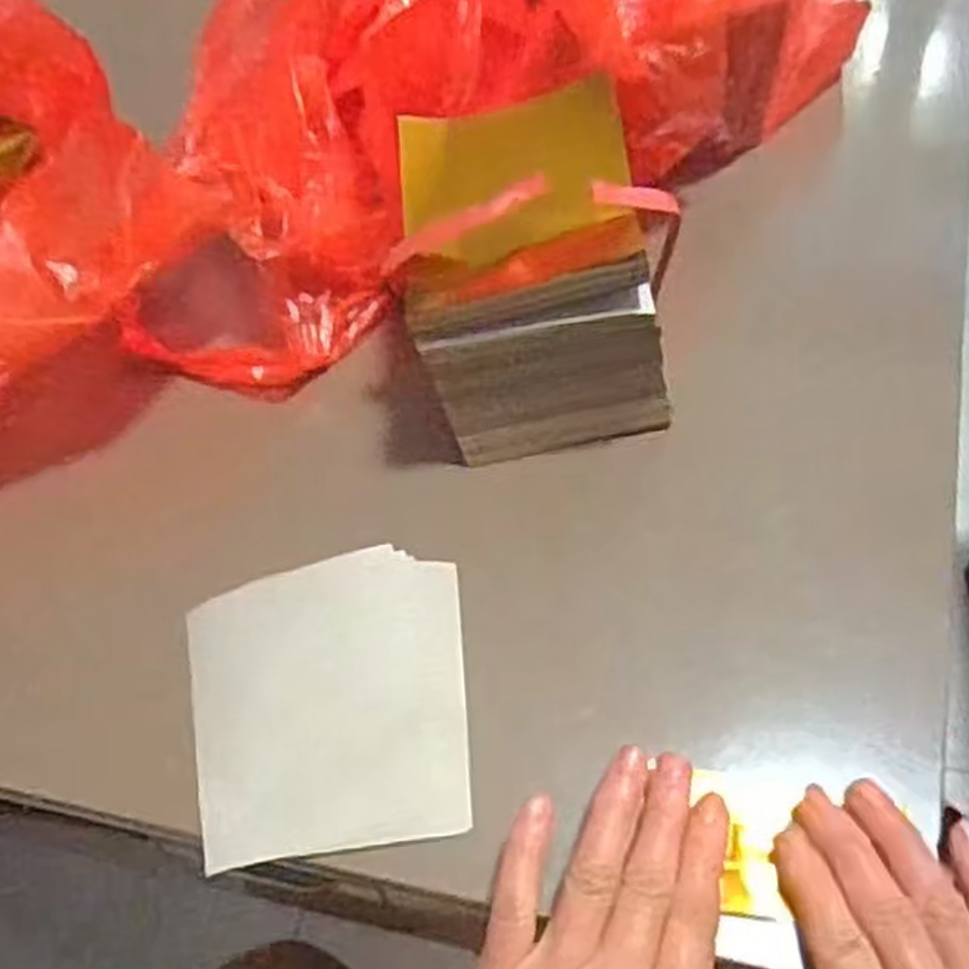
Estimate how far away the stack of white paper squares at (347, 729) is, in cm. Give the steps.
Endpoints: (332, 557), (332, 856)
Physical size ≈ 11.3 cm
Size in the image = 856 - 557 = 299 px
Focal length ≈ 1030 px
Depth = focal length · physical size / size in the image = 1030 · 11.3 / 299 = 38.9 cm
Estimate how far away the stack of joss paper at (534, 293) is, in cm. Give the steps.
Endpoints: (534, 97), (534, 457)
Physical size ≈ 14.5 cm
Size in the image = 457 - 97 = 360 px
Depth = focal length · physical size / size in the image = 1030 · 14.5 / 360 = 41.5 cm
